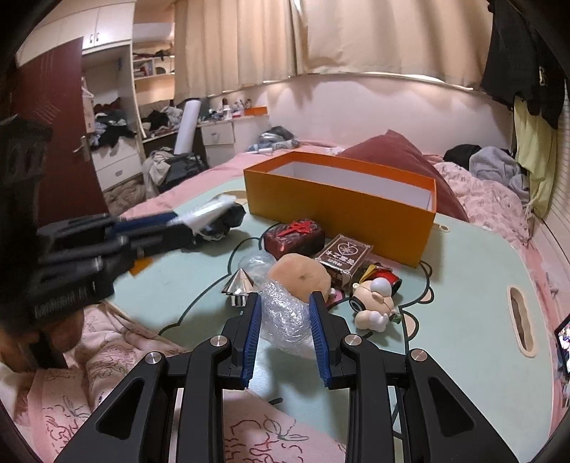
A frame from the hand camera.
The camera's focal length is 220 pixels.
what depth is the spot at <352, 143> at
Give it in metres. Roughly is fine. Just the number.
1.39

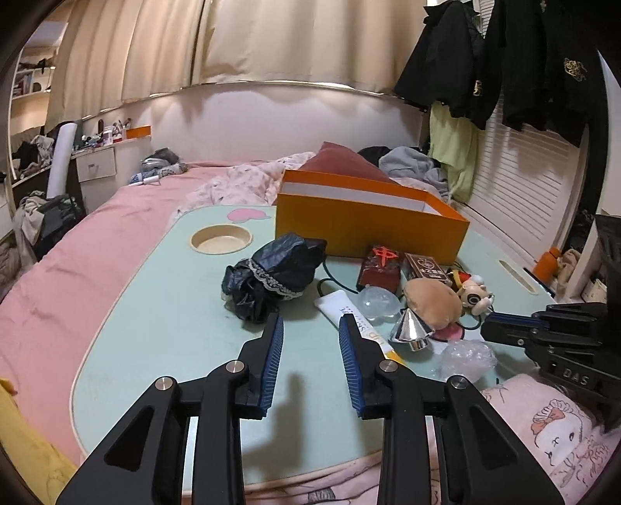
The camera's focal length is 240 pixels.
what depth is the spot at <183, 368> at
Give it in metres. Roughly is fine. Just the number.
0.13

